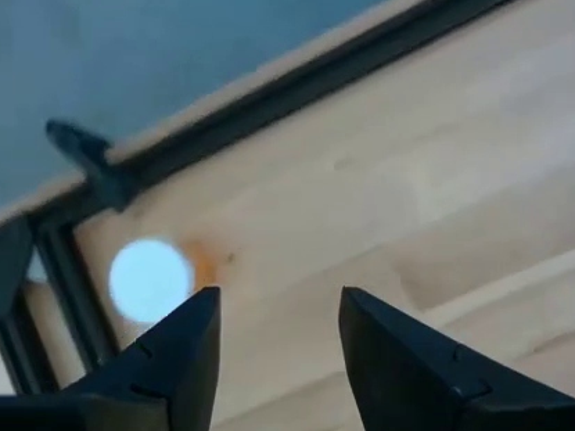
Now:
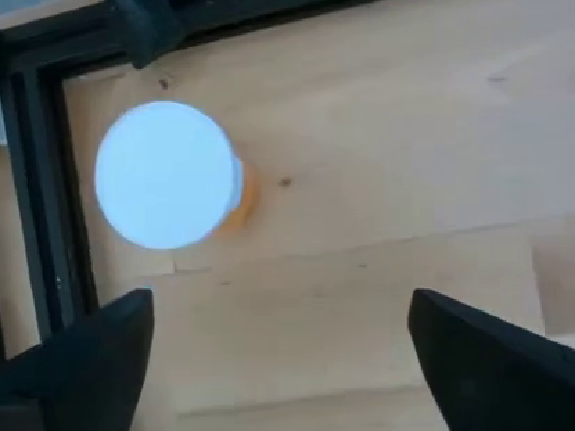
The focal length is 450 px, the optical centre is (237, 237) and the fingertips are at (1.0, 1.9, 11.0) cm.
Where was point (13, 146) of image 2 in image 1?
[51, 280]
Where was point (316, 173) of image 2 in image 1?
[248, 246]
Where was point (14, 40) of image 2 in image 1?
[38, 215]
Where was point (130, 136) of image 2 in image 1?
[126, 254]
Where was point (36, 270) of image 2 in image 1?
[85, 358]
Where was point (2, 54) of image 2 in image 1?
[32, 225]
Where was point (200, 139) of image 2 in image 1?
[167, 246]
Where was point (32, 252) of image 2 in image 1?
[80, 346]
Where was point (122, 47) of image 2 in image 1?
[105, 202]
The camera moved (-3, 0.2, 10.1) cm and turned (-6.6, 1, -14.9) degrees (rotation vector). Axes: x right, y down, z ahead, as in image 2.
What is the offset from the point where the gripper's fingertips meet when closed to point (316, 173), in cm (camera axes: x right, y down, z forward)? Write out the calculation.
Same point in image 1: (248, 246)
Lens distortion: small
Corrected for the turn = (248, 246) rotated by (6.6, -1, 14.9) degrees = (244, 196)
Disparity in x = 244 - 316 = -72 px
Pixels from centre = 244 - 237 = 7 px
Depth = (focal length * move right - pixels from centre * move ahead) / disparity = (450 * (-3) - 7 * 10.1) / (-72) = (-1350 - 70.7) / (-72) = -1420.7 / (-72) = 19.7 cm
Right of the camera = (x - centre x) * depth / focal length = (316 - 237) * 19.7 / 450 = 3.5 cm
Down from the camera = (y - centre y) * depth / focal length = (173 - 237) * 19.7 / 450 = -2.8 cm
From the fingertips = (right, down, depth) - fingertips = (3.5, -2.8, 19.7) - (1.0, 1.9, 11.0) = (2.5, -4.7, 8.7) cm
Between the fingers? no
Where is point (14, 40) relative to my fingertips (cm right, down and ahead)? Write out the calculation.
Same point in image 1: (38, 215)
Lens distortion: small
Corrected for the turn = (38, 215) rotated by (6.6, -1, 14.9) degrees = (44, 110)
Disparity in y = 110 - 40 = 70 px
Pixels from centre = 110 - 237 = -127 px
Depth = (focal length * move down - pixels from centre * move ahead) / disparity = (450 * 0.2 - (-127) * 10.1) / 70 = (90 - (-1282.7)) / 70 = 1372.7 / 70 = 19.6 cm
Right of the camera = (x - centre x) * depth / focal length = (14 - 237) * 19.6 / 450 = -9.7 cm
Down from the camera = (y - centre y) * depth / focal length = (40 - 237) * 19.6 / 450 = -8.6 cm
From the fingertips = (right, down, depth) - fingertips = (-9.7, -8.6, 19.6) - (1.0, 1.9, 11.0) = (-10.7, -10.5, 8.6) cm
Between the fingers? no
